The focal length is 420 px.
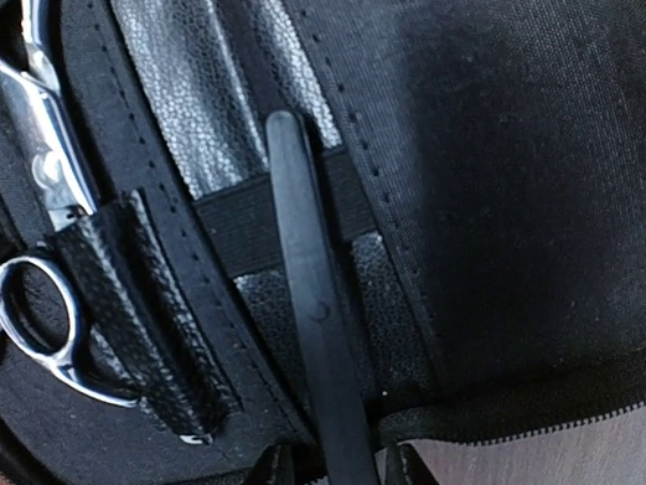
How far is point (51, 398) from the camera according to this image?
8.8 cm

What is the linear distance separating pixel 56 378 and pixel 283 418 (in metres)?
0.057

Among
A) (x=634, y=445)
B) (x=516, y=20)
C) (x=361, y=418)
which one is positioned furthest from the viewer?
(x=634, y=445)

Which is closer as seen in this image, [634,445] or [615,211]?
[615,211]

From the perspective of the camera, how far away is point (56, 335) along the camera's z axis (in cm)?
8.4

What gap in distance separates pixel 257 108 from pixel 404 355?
59mm

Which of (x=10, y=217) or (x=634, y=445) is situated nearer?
(x=10, y=217)

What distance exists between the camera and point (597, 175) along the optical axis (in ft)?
0.216

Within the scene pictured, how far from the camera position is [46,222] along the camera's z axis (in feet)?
0.255

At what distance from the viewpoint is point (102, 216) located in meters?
0.073

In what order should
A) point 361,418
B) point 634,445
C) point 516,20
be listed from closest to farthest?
point 516,20 < point 361,418 < point 634,445

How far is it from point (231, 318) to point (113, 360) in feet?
0.104

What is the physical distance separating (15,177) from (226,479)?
0.089 metres

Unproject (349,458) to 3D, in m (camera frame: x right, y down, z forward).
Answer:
(0.005, 0.046, 0.081)

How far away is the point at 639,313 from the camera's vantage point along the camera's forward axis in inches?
2.80

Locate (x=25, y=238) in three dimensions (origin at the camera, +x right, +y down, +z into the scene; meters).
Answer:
(-0.067, -0.001, 0.078)

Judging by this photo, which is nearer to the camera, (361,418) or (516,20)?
(516,20)

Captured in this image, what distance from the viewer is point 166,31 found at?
0.068 metres

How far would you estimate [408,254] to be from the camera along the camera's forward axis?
0.257ft

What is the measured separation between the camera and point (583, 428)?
4.19 inches

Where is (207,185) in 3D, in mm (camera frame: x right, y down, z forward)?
(-22, -11, 77)

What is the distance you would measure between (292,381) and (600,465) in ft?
0.388

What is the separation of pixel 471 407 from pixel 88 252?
0.088 meters
